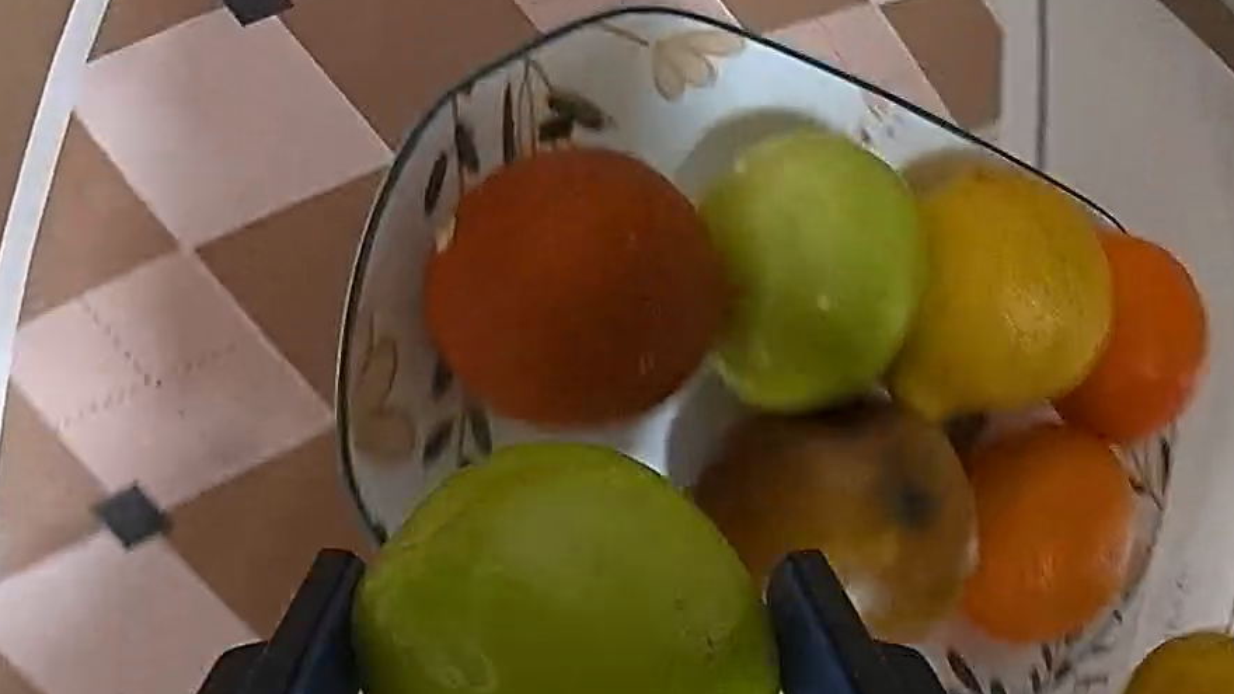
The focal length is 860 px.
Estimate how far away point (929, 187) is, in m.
0.216
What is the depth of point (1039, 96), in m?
0.263
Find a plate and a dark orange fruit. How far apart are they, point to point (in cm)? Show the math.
Plate: pixel (665, 86), depth ≈ 19.1 cm
Dark orange fruit: pixel (578, 295), depth ≈ 13.9 cm
Offset across the image ≈ 5.5 cm
Depth offset = 19.1 - 13.9 = 5.2 cm
Total distance = sqrt(offset across the image^2 + depth offset^2) = sqrt(5.5^2 + 5.2^2) = 7.6 cm
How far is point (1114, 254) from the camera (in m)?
0.205
